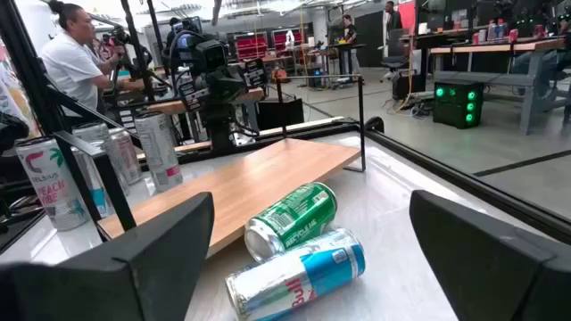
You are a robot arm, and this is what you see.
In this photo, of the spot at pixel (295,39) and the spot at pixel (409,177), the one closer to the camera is the spot at pixel (409,177).
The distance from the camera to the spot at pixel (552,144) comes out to 2.3 metres.
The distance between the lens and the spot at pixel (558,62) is 2.6 metres.
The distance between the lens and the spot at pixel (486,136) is 2.7 metres.
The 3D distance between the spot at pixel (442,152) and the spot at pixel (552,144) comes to 0.8 metres.
